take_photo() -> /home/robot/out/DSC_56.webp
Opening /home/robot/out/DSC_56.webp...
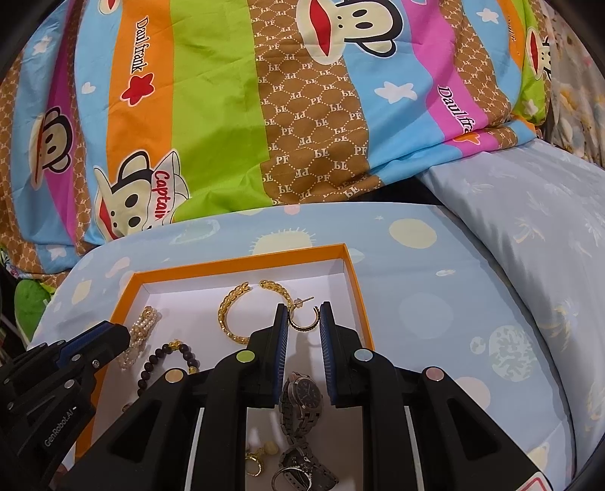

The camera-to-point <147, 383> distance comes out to 13.2 centimeters.
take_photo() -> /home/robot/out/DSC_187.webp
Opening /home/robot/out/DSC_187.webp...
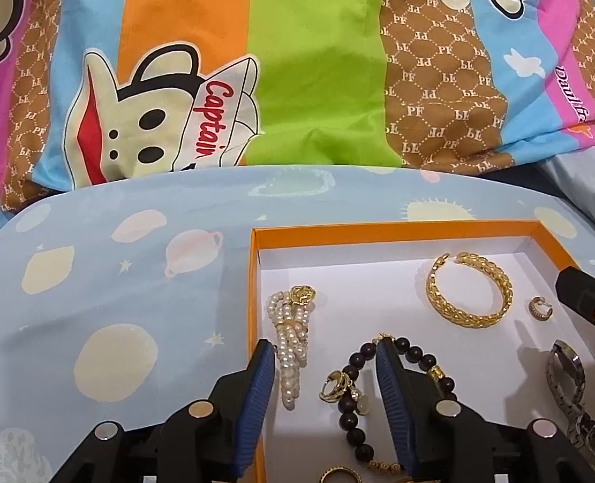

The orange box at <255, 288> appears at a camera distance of 16.2 centimeters.
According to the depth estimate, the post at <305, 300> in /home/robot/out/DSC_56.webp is 18.0 centimeters from the camera.
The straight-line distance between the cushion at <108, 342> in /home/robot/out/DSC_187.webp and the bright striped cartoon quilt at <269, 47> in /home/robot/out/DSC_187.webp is 29.2 centimeters.
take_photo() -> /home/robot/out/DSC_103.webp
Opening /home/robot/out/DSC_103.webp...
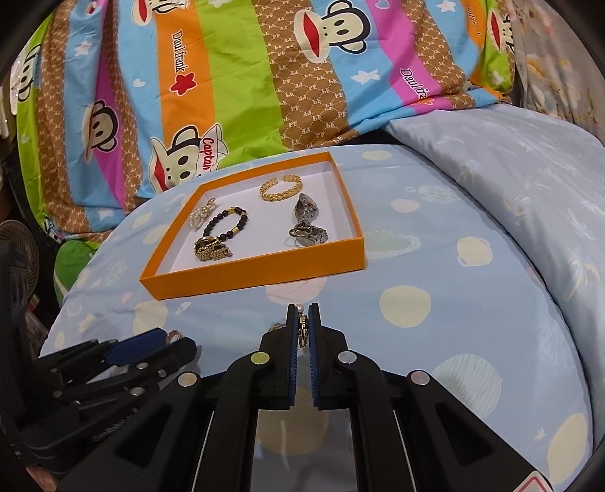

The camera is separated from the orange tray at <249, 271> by 17.8 centimeters.
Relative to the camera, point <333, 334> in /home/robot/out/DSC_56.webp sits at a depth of 8.7 centimeters.
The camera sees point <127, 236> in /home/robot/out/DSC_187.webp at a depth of 22.3 centimeters.
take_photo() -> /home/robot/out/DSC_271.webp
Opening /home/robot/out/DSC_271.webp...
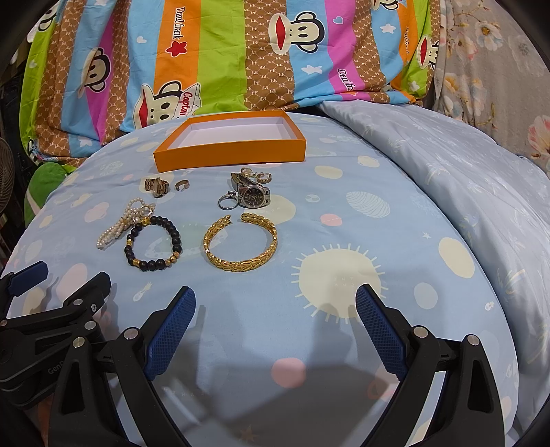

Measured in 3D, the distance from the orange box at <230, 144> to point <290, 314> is 21.7 centimeters.
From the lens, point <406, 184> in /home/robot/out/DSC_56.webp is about 28.8 centimeters away.
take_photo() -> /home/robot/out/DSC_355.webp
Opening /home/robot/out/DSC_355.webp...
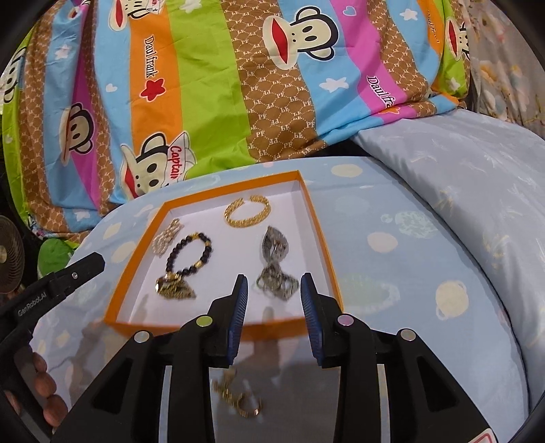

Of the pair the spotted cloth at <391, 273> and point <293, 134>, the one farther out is point <293, 134>.
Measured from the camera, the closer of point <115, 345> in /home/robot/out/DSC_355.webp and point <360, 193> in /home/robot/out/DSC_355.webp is point <115, 345> in /home/robot/out/DSC_355.webp.
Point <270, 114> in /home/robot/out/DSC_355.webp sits 40.5 centimeters from the camera.
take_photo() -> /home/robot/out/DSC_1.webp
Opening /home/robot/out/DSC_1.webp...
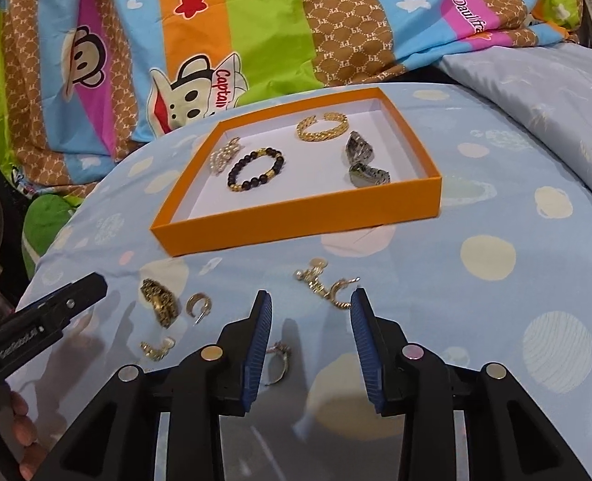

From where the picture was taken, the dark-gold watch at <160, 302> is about 17.2 centimeters away.
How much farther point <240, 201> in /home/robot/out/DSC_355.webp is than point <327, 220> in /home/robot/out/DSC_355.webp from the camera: 5.7 centimeters.
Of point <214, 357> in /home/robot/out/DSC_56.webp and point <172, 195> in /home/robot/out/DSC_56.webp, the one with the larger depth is point <172, 195> in /home/robot/out/DSC_56.webp.
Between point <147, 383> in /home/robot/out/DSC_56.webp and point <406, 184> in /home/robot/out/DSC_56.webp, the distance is 36.4 centimeters.
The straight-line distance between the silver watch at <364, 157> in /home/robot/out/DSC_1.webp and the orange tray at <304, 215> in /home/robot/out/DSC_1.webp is 9.1 centimeters.
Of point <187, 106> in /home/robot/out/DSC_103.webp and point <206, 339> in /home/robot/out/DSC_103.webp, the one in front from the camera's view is point <206, 339> in /home/robot/out/DSC_103.webp.
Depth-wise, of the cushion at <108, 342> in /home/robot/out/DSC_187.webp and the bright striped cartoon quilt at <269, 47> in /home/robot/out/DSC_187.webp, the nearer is the cushion.
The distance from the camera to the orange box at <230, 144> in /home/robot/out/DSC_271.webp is 25.3 centimeters.
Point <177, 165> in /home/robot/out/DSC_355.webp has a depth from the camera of 43.1 centimeters.
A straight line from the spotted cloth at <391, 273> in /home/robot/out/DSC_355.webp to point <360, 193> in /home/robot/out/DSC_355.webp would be 13.2 centimeters long.
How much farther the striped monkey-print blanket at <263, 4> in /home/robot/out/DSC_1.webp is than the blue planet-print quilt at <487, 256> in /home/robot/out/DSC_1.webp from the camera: 25.4 centimeters.
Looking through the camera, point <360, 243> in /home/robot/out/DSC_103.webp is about 16.3 centimeters away.
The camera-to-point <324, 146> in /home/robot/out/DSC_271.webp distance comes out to 32.9 centimeters.
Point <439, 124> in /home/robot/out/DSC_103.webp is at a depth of 32.2 centimeters.
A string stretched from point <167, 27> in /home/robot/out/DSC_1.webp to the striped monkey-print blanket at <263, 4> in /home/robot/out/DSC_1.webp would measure 19.6 centimeters.
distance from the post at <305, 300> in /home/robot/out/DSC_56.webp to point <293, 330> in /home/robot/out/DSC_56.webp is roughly 2.7 centimeters
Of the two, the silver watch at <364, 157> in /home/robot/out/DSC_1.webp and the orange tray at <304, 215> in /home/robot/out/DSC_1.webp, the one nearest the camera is the orange tray.
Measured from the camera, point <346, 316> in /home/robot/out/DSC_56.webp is 16.4 centimeters away.
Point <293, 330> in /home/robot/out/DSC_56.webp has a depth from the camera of 16.2 centimeters.
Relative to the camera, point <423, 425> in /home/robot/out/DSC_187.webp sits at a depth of 6.8 centimeters.
